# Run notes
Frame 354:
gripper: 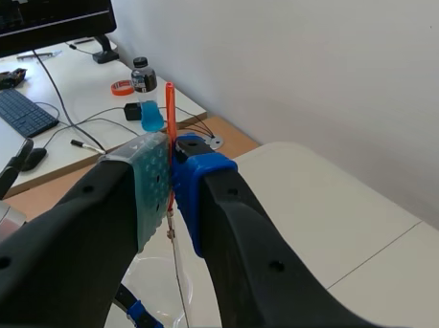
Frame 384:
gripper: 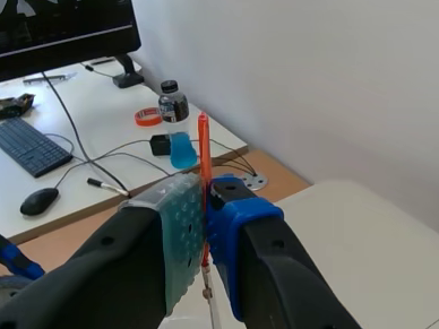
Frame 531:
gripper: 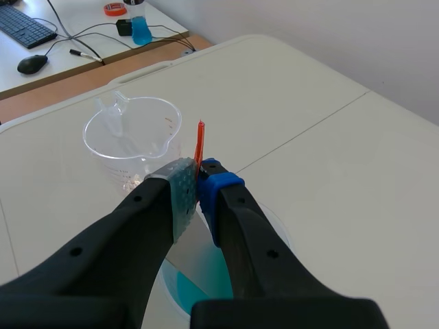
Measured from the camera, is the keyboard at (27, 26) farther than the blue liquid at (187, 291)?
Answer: Yes
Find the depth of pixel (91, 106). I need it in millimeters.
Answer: 418
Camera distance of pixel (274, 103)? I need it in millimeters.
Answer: 436
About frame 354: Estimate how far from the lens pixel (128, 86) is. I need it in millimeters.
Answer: 1379
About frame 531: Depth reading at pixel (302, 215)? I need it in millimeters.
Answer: 308
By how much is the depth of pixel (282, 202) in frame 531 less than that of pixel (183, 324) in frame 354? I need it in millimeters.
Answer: 115
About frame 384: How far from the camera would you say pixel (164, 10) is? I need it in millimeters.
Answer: 1448
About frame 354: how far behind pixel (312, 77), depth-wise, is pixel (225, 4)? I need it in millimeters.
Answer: 141
